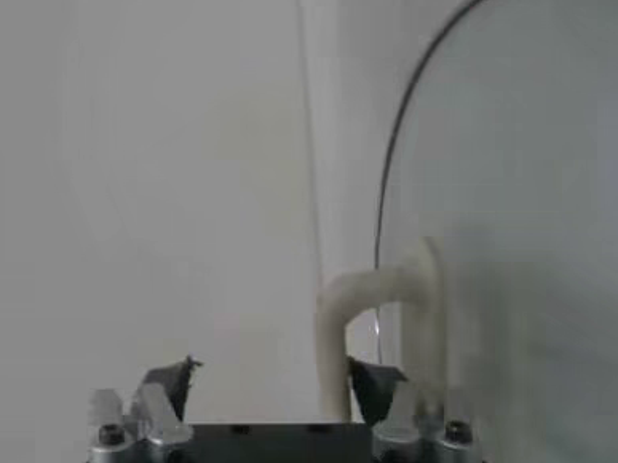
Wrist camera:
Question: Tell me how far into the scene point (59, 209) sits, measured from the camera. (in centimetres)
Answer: Roughly 51.6 centimetres from the viewpoint.

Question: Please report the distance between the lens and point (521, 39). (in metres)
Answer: 0.187 metres or so.

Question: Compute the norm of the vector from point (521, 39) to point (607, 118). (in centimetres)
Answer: Around 5.0 centimetres, point to point.

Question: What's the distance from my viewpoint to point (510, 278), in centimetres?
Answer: That's 20.3 centimetres.

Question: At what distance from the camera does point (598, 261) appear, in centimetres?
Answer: 15.8 centimetres from the camera.

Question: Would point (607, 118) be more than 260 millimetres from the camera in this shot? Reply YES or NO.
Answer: NO

